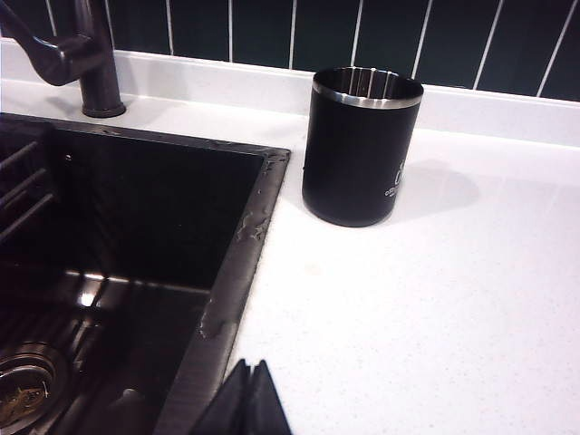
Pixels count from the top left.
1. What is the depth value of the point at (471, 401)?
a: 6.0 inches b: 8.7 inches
b
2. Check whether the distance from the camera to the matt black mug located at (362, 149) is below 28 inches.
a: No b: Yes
b
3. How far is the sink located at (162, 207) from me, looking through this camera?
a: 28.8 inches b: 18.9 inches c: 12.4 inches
b
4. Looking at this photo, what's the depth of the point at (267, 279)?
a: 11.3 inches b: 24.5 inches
a
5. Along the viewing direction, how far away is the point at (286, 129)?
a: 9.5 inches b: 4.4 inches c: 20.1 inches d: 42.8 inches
c
